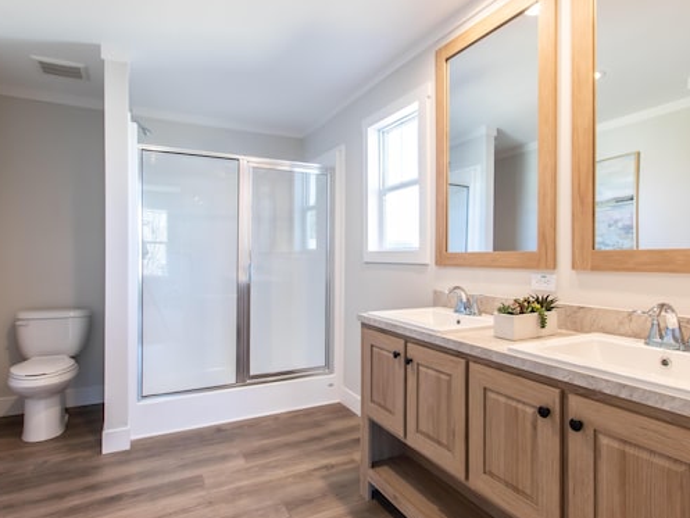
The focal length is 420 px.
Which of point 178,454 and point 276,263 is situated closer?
point 178,454

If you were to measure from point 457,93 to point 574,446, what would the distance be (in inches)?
70.0

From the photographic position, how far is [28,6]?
212 centimetres

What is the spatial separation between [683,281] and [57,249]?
3895 millimetres

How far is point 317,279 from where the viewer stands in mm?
3620

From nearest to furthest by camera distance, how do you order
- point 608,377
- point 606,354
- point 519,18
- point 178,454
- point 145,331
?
point 608,377 → point 606,354 → point 519,18 → point 178,454 → point 145,331

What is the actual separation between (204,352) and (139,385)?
22.1 inches

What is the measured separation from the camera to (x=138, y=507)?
2033 mm

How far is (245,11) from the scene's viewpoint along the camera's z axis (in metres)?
2.14

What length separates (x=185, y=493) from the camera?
7.06 ft

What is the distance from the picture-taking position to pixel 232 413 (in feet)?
10.1

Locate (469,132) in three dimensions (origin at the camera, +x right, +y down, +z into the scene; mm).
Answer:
(658, -664, 2151)

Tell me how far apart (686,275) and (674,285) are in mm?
48

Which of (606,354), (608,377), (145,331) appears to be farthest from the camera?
(145,331)

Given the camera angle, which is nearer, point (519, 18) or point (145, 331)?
point (519, 18)

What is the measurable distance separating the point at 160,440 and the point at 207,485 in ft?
2.37

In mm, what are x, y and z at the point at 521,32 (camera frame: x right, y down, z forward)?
(804, -1030, 1843)

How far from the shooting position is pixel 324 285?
11.8 feet

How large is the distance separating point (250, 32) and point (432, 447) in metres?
2.31

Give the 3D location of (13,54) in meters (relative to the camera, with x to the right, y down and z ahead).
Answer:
(-2.07, -1.28, 2.64)

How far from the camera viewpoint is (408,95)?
256cm

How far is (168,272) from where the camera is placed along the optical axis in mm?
3185
